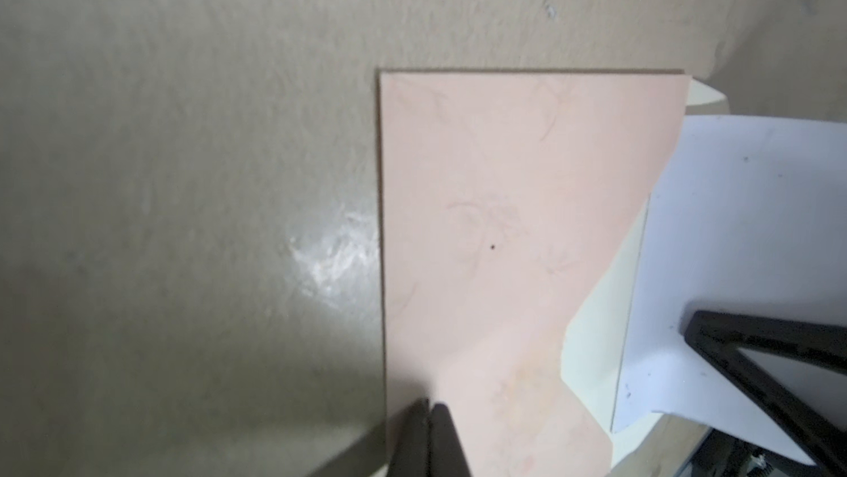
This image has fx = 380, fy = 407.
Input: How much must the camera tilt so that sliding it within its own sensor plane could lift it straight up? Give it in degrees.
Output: 51
